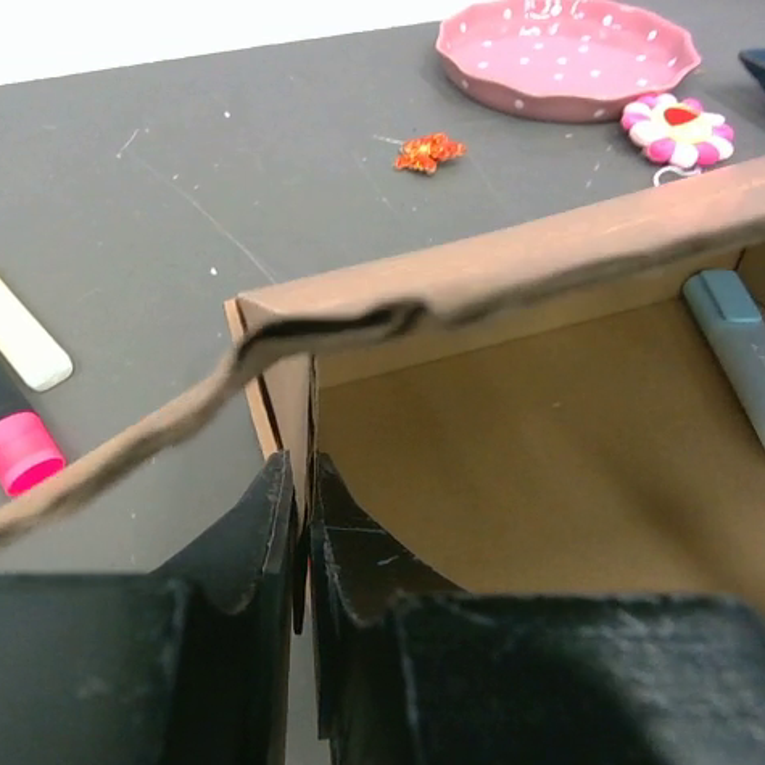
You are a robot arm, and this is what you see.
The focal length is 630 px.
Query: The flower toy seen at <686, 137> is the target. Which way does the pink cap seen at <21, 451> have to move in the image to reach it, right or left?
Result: right
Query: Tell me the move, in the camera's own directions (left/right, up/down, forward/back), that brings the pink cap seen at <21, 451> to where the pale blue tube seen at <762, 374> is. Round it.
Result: right: 31 cm / up: 3 cm / back: 1 cm
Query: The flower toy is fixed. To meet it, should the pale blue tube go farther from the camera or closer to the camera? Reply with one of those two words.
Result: farther
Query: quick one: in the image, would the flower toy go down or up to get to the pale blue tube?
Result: down
